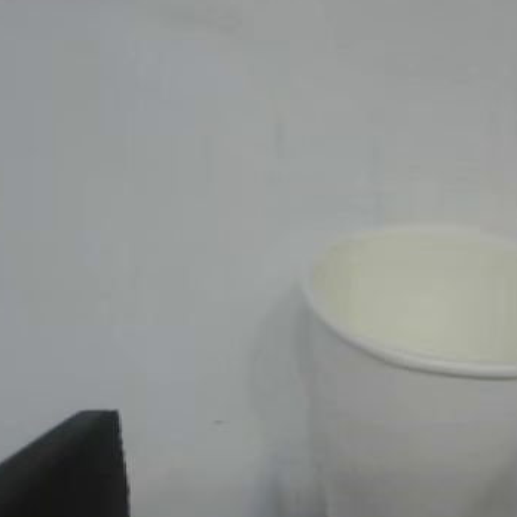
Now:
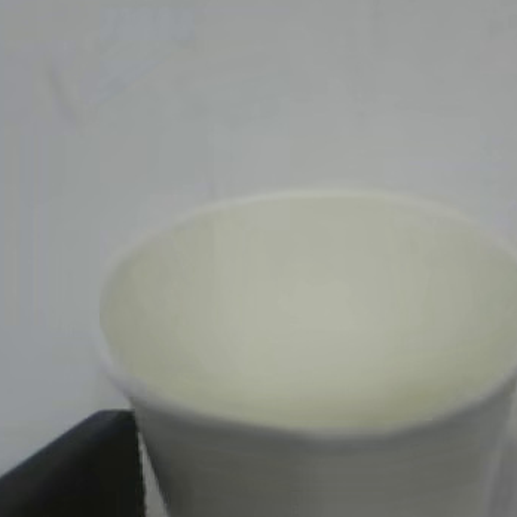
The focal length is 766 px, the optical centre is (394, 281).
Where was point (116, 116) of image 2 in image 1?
[295, 161]
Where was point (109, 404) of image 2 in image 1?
[258, 380]
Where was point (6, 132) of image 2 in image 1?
[212, 165]
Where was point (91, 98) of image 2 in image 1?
[279, 146]
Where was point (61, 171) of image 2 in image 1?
[248, 198]
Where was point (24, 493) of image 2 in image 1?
on the gripper
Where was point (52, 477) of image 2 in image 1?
on the gripper
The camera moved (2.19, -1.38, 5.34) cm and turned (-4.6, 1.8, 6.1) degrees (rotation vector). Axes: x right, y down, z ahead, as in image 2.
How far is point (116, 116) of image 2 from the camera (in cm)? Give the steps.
Same point in image 1: (295, 161)
Lens distortion: small
With the camera's turn undone = (295, 161) rotated by (4.6, -1.8, -6.1) degrees = (253, 109)
Shift in x = 253 − 116 = 137 px
Pixels from centre = 253 − 394 = -141 px
Depth = (focal length × move right − pixels from centre × move ahead) / shift = (766 × 2.19 − (-141) × 5.34) / 137 = (1677.54 − (-752.94)) / 137 = 2430.48 / 137 = 17.7 cm
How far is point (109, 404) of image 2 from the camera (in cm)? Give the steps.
Same point in image 1: (258, 380)
Lens distortion: small
With the camera's turn undone = (258, 380) rotated by (4.6, -1.8, -6.1) degrees = (242, 334)
Shift in x = 242 − 109 = 133 px
Pixels from centre = 242 − 394 = -152 px
Depth = (focal length × move right − pixels from centre × move ahead) / shift = (766 × 2.19 − (-152) × 5.34) / 133 = (1677.54 − (-811.68)) / 133 = 2489.22 / 133 = 18.7 cm
